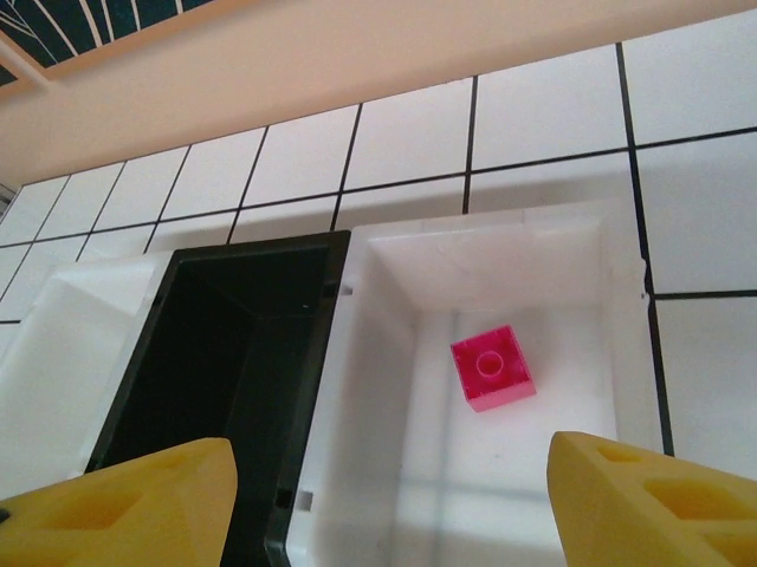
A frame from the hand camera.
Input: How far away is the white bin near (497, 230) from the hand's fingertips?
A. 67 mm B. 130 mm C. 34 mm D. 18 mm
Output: B
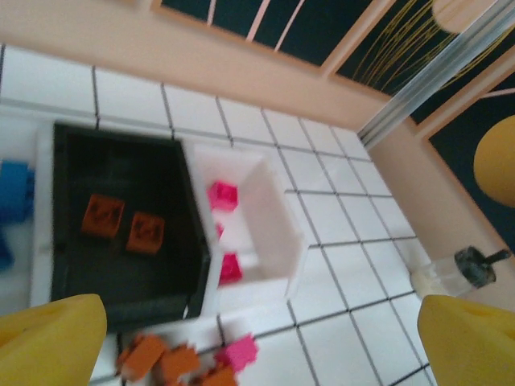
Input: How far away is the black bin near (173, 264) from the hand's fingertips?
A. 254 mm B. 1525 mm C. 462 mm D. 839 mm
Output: A
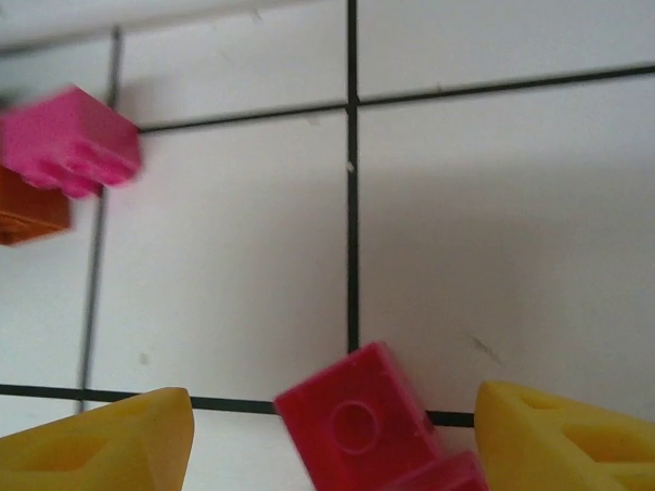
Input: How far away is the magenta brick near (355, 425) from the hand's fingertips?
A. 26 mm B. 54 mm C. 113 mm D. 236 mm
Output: A
